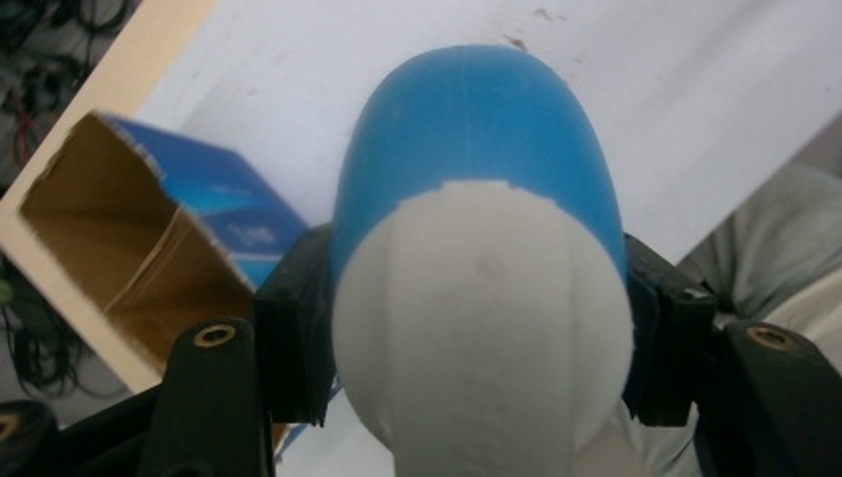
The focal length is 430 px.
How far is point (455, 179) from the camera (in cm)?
6.0
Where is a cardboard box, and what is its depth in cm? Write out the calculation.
Position in the image: (136, 193)
Endpoints: (86, 295), (230, 152)
Size in the image = √((230 − 86)² + (295 − 152)²) = 203 px
Physical size ≈ 17.7 cm
Distance from the camera = focal length × physical size ÷ size in the image = 430 × 17.7 ÷ 203 = 37.5 cm
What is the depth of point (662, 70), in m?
0.374
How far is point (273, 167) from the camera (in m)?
0.442
